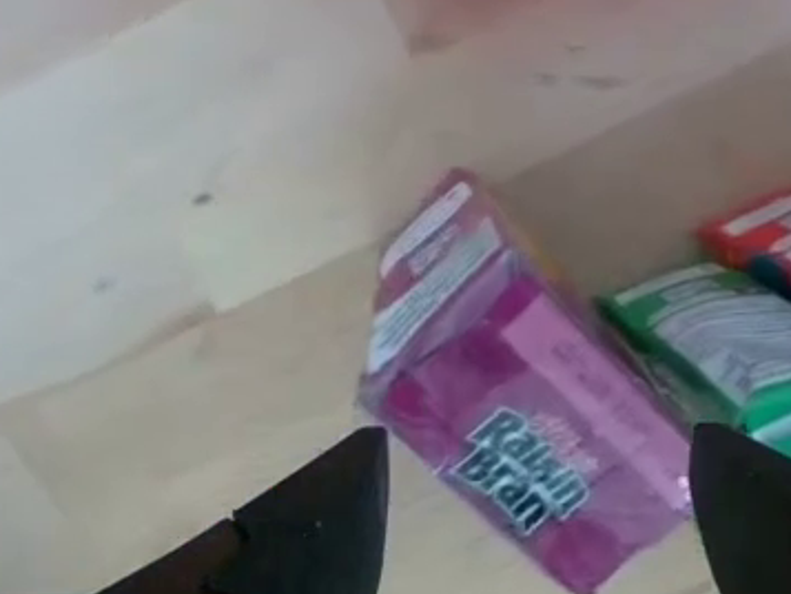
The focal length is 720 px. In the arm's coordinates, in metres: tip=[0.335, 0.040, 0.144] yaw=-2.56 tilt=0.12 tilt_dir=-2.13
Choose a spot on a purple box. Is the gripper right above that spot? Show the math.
Purple box: at (524, 428)
Spot straight below the gripper: (507, 382)
Error right in the image: about 0.003 m
Error up in the image: about -0.009 m
Image right, in the arm's axes = (cos(yaw), sin(yaw)) = (cos(-2.56), sin(-2.56)) = (-0.836, -0.549)
Image up, in the arm's axes = (-sin(yaw), cos(yaw)) = (0.549, -0.836)
Move = error right * image right + error up * image up = 0.003 * (-0.836, -0.549) + (-0.009) * (0.549, -0.836) = (-0.007, 0.006) m
New position = tip + move = (0.335, 0.040) + (-0.007, 0.006) = (0.328, 0.046) m
Distance to move = sqrt((-0.007)^2 + 0.006^2) = 0.009 m
Lined up (within 0.02 m)? 0.009 < 0.02, so yes
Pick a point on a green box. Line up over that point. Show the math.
Green box: at (756, 351)
Spot straight below the gripper: (507, 382)
Error right in the image: about 0.064 m
Error up in the image: about -0.005 m, after correcting for the viewing angle (in raw pixels, the point is above the landing spot)
Image right, in the arm's axes = (cos(yaw), sin(yaw)) = (cos(-2.56), sin(-2.56)) = (-0.836, -0.549)
Image up, in the arm's axes = (-sin(yaw), cos(yaw)) = (0.549, -0.836)
Move = error right * image right + error up * image up = 0.064 * (-0.836, -0.549) + (-0.005) * (0.549, -0.836) = (-0.056, -0.031) m
New position = tip + move = (0.335, 0.040) + (-0.056, -0.031) = (0.279, 0.009) m
Distance to move = sqrt((-0.056)^2 + (-0.031)^2) = 0.064 m
Already lined up (within 0.02 m)? 0.064 >= 0.02, so no
